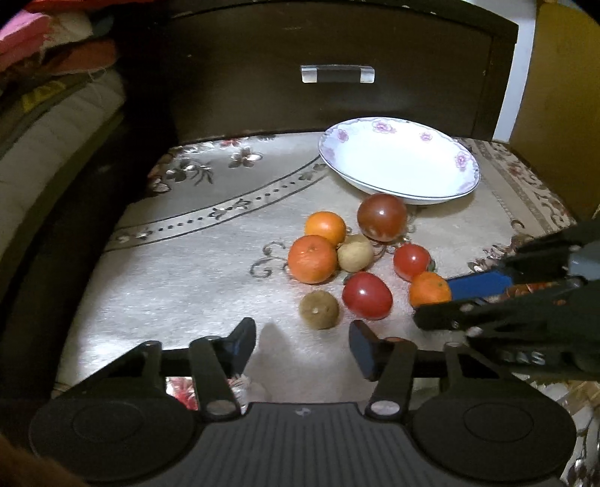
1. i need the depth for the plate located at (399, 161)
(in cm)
30.1
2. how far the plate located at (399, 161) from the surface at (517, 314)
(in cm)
25.9
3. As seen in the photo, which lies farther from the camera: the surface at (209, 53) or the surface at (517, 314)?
surface at (209, 53)
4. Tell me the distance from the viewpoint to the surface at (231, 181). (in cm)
29.6
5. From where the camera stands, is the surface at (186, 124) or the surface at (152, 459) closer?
surface at (152, 459)
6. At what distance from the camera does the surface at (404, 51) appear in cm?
26.3
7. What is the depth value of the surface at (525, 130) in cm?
62.8
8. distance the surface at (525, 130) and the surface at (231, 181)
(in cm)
95.3
